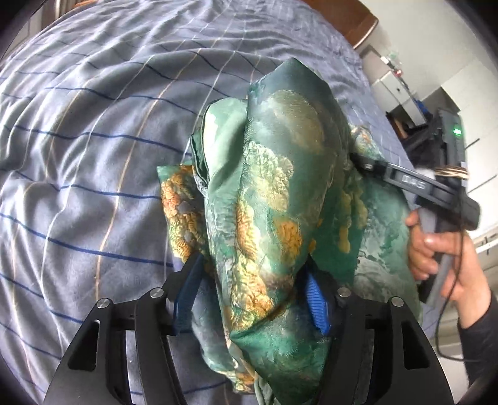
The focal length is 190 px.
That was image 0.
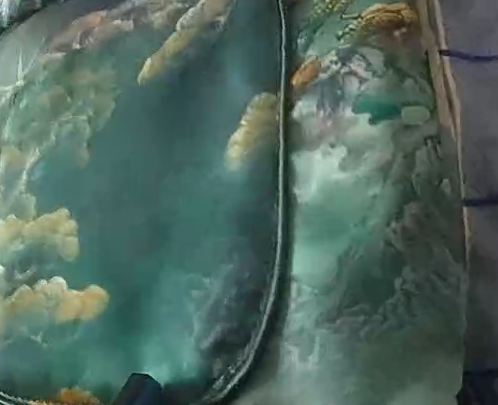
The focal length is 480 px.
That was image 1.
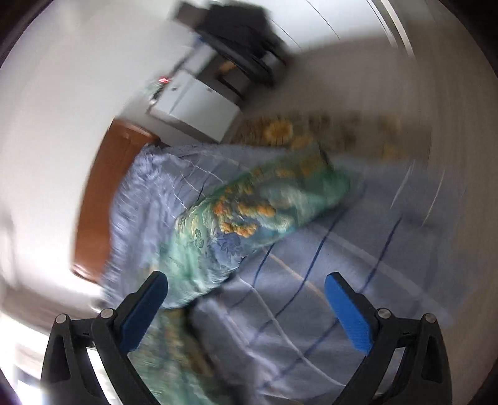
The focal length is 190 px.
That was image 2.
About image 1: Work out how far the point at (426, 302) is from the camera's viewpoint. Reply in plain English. Depth: 9.2cm.
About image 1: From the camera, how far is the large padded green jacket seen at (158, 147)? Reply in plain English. Somewhere near 14.6cm.
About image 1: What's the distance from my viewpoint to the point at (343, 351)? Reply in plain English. Roughly 9.2cm.
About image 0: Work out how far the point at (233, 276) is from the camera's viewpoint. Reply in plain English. Depth: 8.7cm.
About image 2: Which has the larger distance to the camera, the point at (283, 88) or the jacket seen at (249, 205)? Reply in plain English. The point at (283, 88) is further away.
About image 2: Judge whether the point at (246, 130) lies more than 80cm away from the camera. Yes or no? yes
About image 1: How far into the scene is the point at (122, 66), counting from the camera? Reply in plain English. 17.3cm or so.
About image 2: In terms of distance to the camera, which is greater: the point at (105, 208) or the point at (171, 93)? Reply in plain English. The point at (105, 208).
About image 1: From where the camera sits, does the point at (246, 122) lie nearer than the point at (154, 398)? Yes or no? no
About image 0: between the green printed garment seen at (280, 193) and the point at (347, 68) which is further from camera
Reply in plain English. The farther one is the point at (347, 68).
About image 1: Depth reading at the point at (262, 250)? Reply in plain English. It's roughly 11.3cm from the lens.
